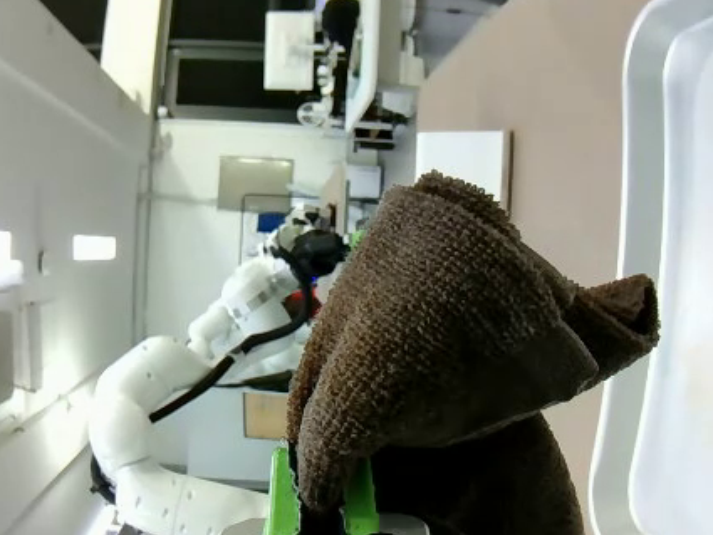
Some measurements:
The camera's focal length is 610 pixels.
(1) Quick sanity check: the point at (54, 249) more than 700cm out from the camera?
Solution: No
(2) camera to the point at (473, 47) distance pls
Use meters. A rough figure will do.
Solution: ~0.80m
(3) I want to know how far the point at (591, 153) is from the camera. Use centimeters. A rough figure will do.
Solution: ~48cm
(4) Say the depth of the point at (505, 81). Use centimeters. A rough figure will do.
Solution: ~68cm
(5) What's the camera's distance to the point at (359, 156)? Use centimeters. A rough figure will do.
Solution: ~556cm
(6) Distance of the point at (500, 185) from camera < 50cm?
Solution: No
